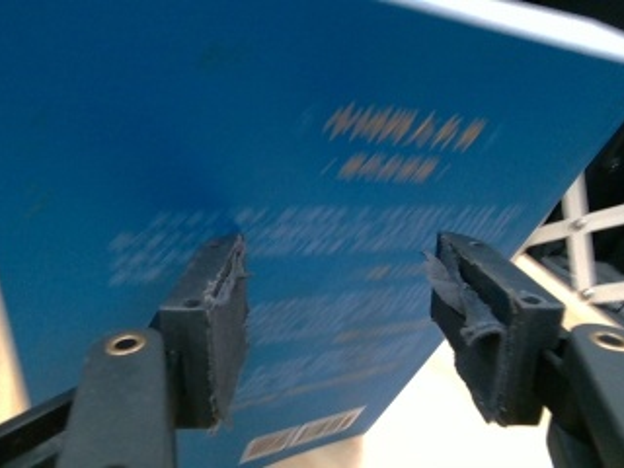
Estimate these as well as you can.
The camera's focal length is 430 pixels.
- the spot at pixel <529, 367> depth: 73 mm
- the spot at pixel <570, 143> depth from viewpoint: 149 mm
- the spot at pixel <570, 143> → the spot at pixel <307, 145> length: 101 mm
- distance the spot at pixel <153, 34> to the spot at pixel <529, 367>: 90 mm
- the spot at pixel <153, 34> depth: 77 mm
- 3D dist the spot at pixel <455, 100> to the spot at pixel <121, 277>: 101 mm
